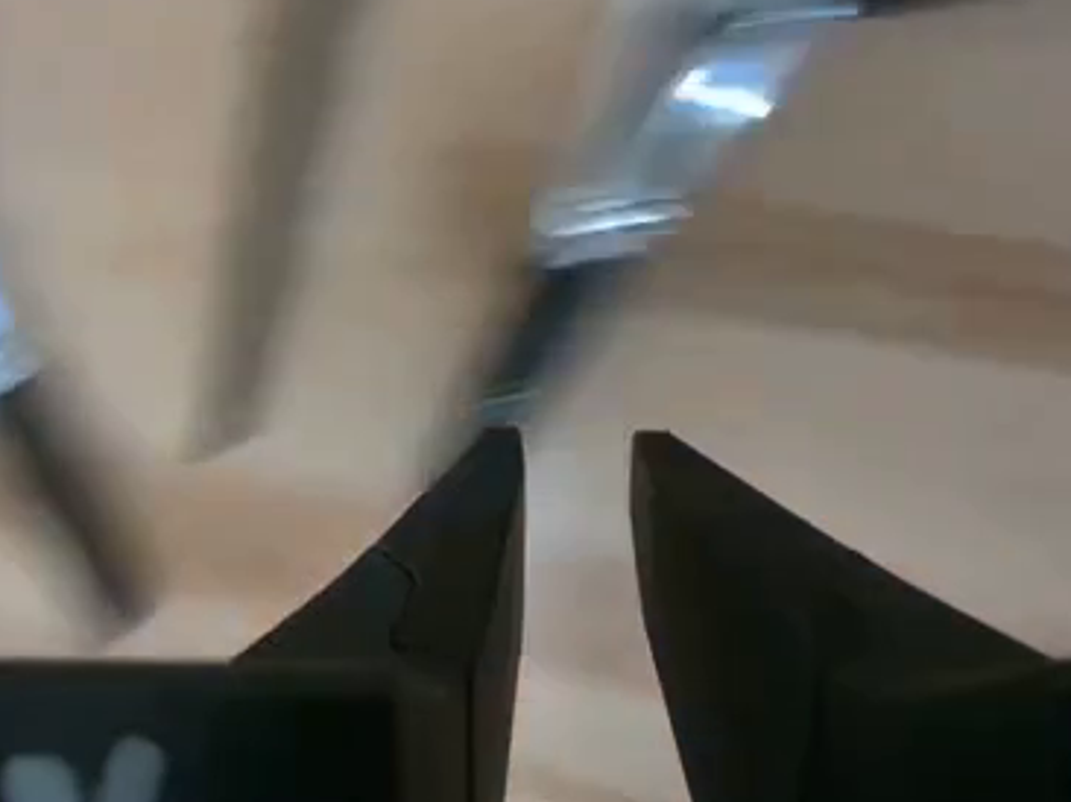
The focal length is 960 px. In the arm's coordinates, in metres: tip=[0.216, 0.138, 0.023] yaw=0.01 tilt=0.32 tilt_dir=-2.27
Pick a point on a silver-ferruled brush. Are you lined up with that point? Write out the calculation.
Silver-ferruled brush: at (674, 89)
Where the gripper would land: (613, 272)
Error right in the image ≈ 0.005 m
Error up in the image ≈ 0.029 m
Image right, in the arm's axes = (cos(yaw), sin(yaw)) = (cos(0.01), sin(0.01)) = (1.000, 0.010)
Image up, in the arm's axes = (-sin(yaw), cos(yaw)) = (-0.010, 1.000)
Move = error right · image right + error up · image up = 0.005 · (1.000, 0.010) + 0.029 · (-0.010, 1.000) = (0.005, 0.029) m
Target = tip + move = (0.216, 0.138) + (0.005, 0.029) = (0.221, 0.167) m
Length of the move = √(0.005² + 0.029²) = 0.029 m
Lined up (within 0.02 m)? 0.029 ≥ 0.02, so no
